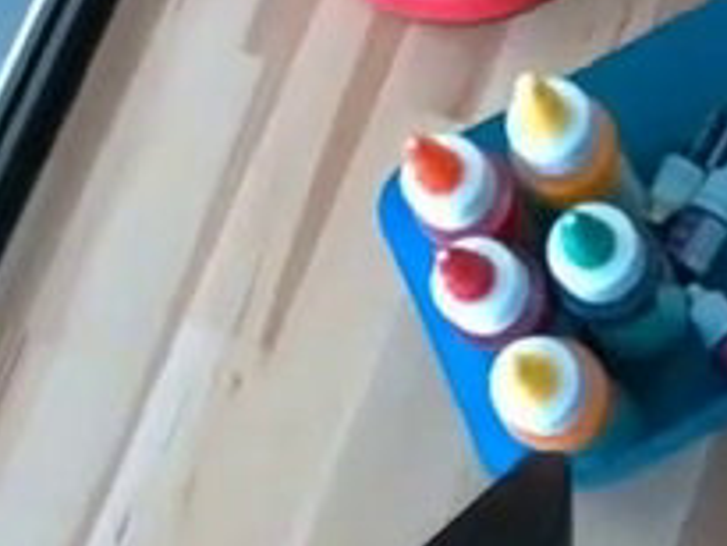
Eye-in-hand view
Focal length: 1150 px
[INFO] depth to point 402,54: 0.494 m
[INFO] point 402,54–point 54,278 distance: 0.179 m
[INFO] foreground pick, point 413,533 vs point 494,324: point 494,324
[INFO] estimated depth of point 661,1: 0.454 m
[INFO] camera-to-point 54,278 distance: 0.531 m
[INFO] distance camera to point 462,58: 0.482 m
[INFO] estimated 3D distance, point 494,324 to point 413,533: 0.123 m
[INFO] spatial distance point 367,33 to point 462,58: 0.046 m
